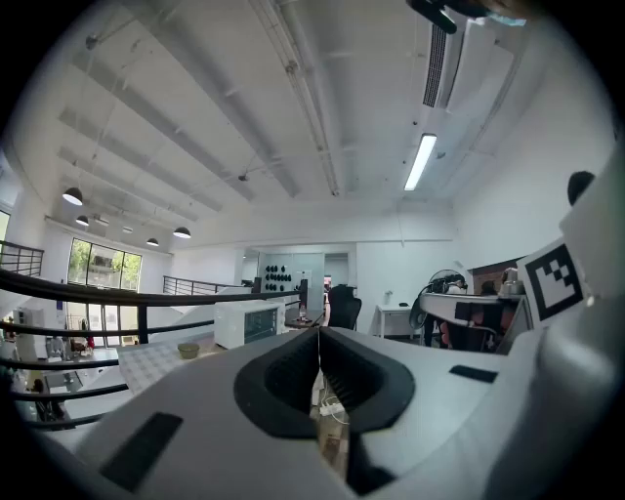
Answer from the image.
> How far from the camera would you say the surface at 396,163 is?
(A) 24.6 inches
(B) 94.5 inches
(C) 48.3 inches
B
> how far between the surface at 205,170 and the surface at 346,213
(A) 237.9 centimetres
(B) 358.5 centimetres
B
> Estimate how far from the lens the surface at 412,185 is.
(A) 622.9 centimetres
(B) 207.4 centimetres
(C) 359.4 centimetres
B
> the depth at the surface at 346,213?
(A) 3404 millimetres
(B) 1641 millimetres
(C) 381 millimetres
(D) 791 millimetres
A
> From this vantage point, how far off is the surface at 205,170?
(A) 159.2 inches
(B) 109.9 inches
B
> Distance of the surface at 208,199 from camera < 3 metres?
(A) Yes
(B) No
B
